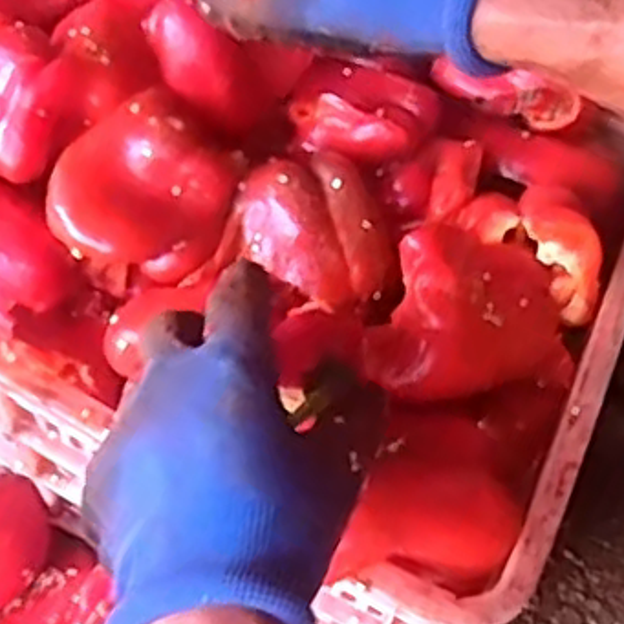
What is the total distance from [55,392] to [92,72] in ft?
0.57

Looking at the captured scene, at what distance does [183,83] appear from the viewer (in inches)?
21.16

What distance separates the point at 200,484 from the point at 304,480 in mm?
40

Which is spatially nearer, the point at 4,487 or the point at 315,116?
the point at 315,116

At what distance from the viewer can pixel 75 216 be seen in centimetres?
51.3

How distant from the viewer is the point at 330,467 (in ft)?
1.29

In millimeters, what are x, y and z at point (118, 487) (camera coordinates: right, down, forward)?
(-71, 64, 384)

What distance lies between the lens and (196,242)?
535mm

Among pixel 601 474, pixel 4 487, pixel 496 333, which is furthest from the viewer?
pixel 601 474

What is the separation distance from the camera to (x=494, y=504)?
48.0cm

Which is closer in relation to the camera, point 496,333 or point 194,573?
point 194,573

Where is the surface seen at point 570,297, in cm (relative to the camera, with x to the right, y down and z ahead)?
(14.3, -0.8, 56.4)

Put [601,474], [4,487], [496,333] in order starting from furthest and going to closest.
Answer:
[601,474]
[4,487]
[496,333]

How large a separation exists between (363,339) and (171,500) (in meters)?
0.17

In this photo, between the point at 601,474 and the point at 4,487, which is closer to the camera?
the point at 4,487

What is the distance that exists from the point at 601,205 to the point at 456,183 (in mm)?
94

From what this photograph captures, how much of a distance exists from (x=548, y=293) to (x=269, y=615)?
29.0 centimetres

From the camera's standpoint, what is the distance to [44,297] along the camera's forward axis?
0.53 m

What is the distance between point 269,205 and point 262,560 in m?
0.24

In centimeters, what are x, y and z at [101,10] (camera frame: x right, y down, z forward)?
(-12.1, -17.4, 58.8)

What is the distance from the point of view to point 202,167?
52.6cm

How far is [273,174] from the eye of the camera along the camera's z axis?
1.764 feet

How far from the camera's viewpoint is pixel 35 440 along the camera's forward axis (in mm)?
623
